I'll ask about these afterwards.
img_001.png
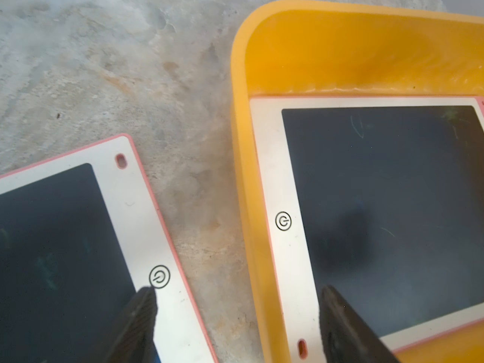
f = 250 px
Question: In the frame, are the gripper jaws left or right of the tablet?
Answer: Left.

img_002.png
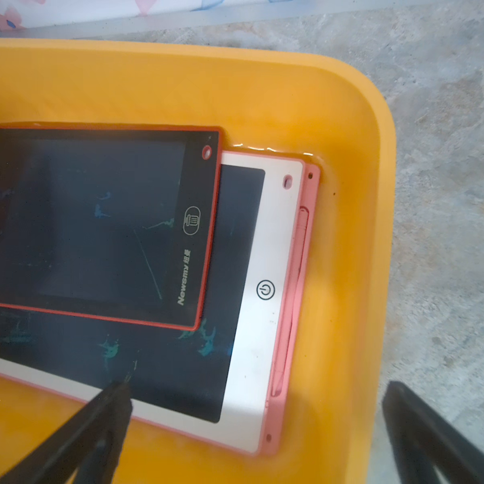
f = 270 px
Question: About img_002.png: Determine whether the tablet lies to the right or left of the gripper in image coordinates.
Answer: Left.

